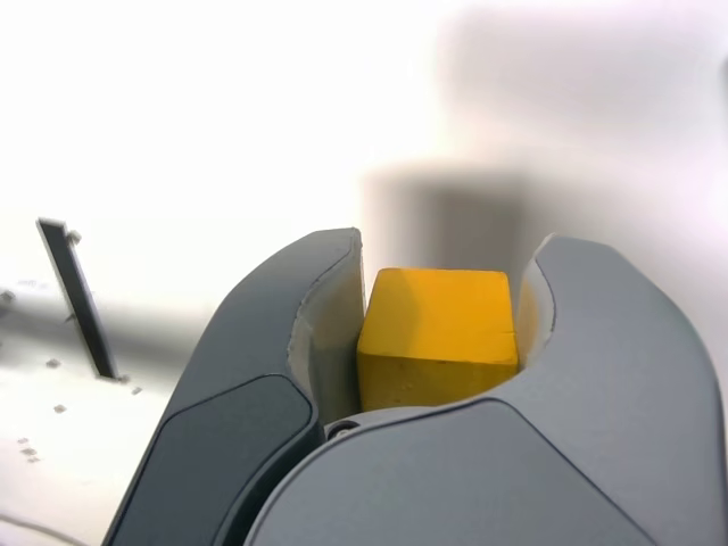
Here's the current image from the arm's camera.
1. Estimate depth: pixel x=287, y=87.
Approx. 20.5 cm.
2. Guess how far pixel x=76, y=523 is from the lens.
Approx. 56.1 cm.
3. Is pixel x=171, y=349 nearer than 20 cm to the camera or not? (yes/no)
No.
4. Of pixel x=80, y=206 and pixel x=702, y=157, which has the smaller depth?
Pixel x=702, y=157.
